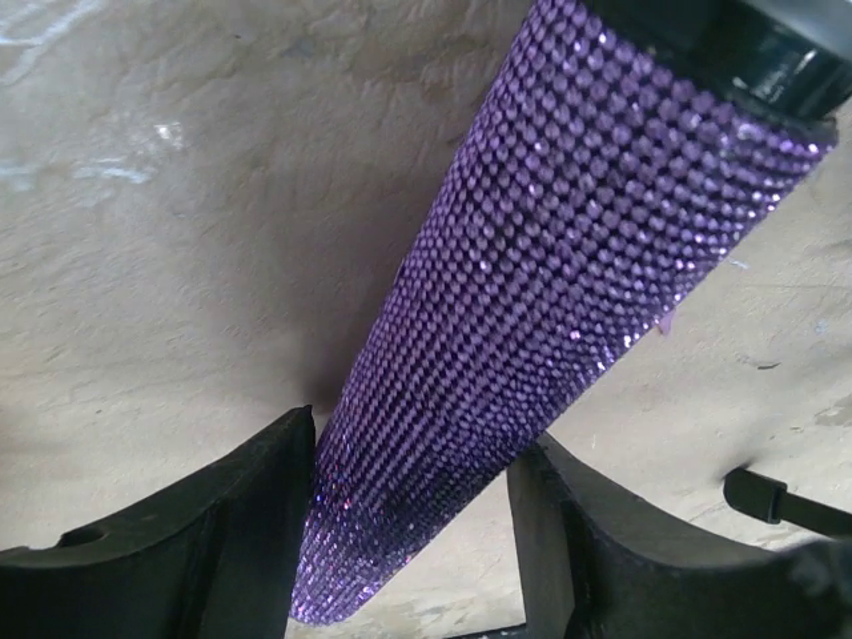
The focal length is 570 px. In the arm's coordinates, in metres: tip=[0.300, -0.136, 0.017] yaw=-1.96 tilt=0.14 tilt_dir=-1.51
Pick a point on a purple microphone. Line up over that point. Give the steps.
Purple microphone: pixel (648, 136)
Where the gripper would land: (409, 418)
Gap right in the picture ≈ 0.026 m
Gap up in the picture ≈ 0.093 m
Picture right, in the arm's axes = (cos(yaw), sin(yaw)) = (cos(-1.96), sin(-1.96)) = (-0.379, -0.925)
Picture up, in the arm's axes = (-sin(yaw), cos(yaw)) = (0.925, -0.379)
Move = gap right × picture right + gap up × picture up = 0.026 × (-0.379, -0.925) + 0.093 × (0.925, -0.379) = (0.076, -0.059) m
Goal = tip + move = (0.300, -0.136) + (0.076, -0.059) = (0.376, -0.195) m
Distance to move = √(0.076² + (-0.059)²) = 0.096 m
Lined up already (within 0.02 m)? 0.096 ≥ 0.02, so no
